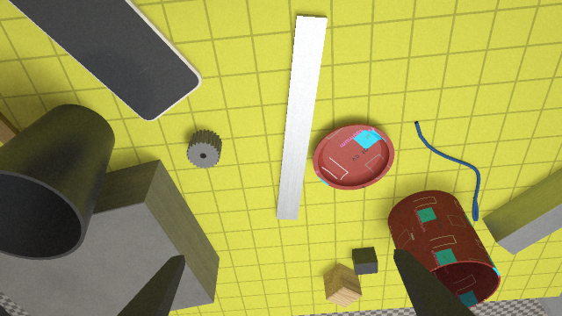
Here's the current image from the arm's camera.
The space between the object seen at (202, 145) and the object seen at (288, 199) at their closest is 0.059 m.
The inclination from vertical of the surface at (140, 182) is 0 deg.
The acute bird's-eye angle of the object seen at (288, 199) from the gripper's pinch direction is 84 deg.
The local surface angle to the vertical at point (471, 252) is 0 deg.
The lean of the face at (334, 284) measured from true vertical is 0 deg.
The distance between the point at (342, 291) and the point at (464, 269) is 0.138 m.
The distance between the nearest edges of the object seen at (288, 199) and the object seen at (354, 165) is 0.006 m.
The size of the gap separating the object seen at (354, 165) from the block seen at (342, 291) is 0.132 m.
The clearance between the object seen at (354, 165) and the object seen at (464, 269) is 0.051 m.
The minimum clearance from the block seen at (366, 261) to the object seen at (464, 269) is 0.030 m.
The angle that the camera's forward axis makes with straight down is 37 deg.
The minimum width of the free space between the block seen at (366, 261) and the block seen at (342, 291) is 0.013 m.
